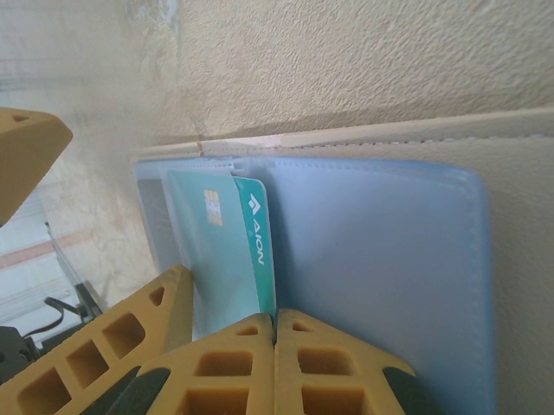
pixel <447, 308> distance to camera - 6.2cm.
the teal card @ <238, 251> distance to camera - 10.5cm.
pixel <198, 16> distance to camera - 9.7cm.
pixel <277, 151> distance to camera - 8.8cm.
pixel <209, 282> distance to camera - 12.6cm.
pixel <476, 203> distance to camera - 5.3cm.
